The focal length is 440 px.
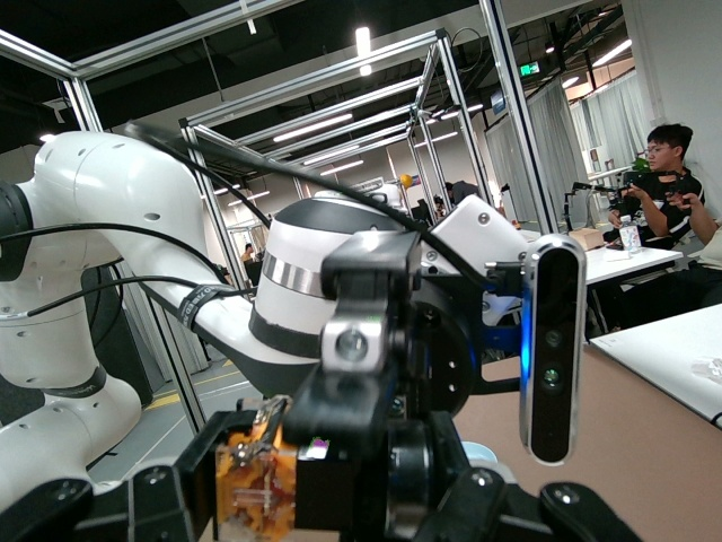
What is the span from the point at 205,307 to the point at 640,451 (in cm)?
77.6

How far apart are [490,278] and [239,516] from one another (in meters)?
0.15

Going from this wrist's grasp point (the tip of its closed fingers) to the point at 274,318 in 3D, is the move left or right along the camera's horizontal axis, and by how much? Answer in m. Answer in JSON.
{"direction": "left", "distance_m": 0.041}

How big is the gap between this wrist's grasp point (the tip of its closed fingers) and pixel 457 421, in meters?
0.93

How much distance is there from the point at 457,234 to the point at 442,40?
188.9cm

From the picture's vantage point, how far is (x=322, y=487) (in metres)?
0.11

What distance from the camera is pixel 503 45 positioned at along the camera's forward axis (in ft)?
3.76

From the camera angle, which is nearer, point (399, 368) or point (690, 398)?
point (399, 368)

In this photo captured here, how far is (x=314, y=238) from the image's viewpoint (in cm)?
23.1

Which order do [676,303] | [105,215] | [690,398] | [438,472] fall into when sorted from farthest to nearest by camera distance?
[676,303]
[690,398]
[105,215]
[438,472]

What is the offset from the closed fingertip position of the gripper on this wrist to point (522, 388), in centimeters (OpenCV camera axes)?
(8.4, -0.7, 3.5)

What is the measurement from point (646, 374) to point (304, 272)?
1017 millimetres

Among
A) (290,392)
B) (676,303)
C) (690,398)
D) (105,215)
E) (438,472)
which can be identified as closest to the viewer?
(438,472)

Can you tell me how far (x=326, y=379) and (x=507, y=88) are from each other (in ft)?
4.05

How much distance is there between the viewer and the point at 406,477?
0.12 meters

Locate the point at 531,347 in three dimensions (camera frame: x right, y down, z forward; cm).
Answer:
(7.4, 3.3, 19.2)

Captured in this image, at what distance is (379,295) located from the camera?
0.438ft

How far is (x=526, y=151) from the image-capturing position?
1185mm

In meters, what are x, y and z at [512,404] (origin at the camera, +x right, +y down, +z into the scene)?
(0.347, 0.307, 1.014)

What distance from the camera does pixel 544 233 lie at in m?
1.22

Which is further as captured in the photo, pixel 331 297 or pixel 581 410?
pixel 581 410

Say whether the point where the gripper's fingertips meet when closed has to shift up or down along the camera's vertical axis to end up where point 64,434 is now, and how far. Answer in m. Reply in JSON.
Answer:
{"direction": "down", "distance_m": 0.158}

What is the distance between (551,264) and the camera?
0.18 metres

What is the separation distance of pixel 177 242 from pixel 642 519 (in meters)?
0.71

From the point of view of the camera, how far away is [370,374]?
4.92 inches

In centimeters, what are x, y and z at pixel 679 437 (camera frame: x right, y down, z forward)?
(54.6, 28.5, 74.8)

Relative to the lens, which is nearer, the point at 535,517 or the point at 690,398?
the point at 535,517
